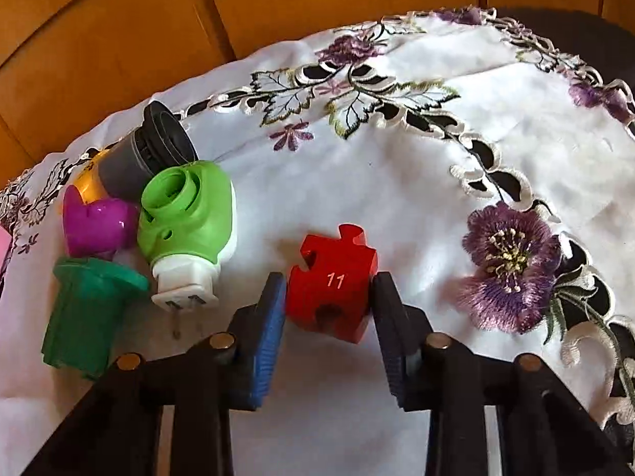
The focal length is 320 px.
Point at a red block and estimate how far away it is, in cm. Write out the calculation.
Position in the image: (328, 296)
Edges: (290, 272), (368, 286)
Apparent span = √((368 - 290)² + (286 - 272)²) = 79 px
Real span ≈ 3.0 cm
Distance from the camera = focal length · real span / apparent span = 320 · 3.0 / 79 = 12.2 cm
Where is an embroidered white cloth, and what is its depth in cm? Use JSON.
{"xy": [566, 146], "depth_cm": 15.1}
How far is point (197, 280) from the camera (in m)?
0.116
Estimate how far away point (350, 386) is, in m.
0.101
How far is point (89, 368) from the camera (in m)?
0.100
